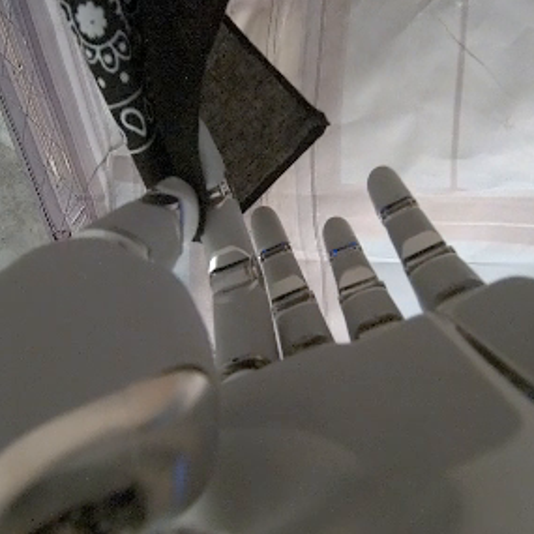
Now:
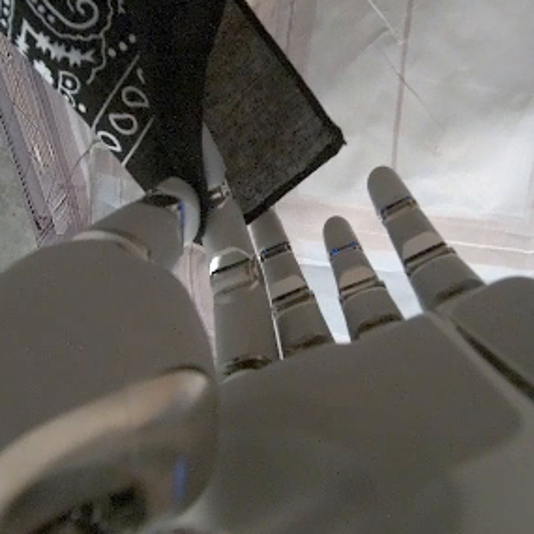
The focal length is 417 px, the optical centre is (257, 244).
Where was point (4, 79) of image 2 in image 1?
[16, 91]
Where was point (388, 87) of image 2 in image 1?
[446, 56]
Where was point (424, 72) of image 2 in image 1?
[489, 34]
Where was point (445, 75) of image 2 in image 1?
[515, 36]
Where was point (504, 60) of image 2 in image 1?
out of view
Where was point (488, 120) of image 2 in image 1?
out of view
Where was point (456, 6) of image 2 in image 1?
out of view
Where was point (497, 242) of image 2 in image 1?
out of view
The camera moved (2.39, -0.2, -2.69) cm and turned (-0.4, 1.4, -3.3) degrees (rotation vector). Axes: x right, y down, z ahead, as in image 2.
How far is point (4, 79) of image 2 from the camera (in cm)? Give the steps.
Match in image 1: (16, 91)
Lens distortion: small, but non-square pixels can throw off triangulation
Depth ≈ 60.0 cm
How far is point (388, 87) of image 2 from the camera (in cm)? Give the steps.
Match in image 1: (446, 56)
Lens distortion: small, but non-square pixels can throw off triangulation
Depth ≈ 27.2 cm
